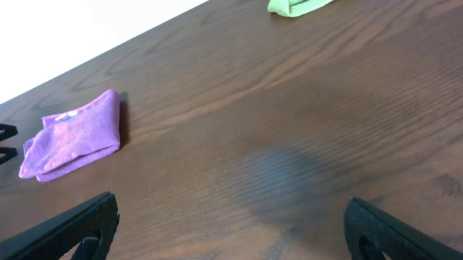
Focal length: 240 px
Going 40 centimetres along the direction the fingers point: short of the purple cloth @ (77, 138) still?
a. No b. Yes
a

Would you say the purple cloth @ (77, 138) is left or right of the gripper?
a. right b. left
b

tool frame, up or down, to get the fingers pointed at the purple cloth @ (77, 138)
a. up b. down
b

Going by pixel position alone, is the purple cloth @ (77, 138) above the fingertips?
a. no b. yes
b

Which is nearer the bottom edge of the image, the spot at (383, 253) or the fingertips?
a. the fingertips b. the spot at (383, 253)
b

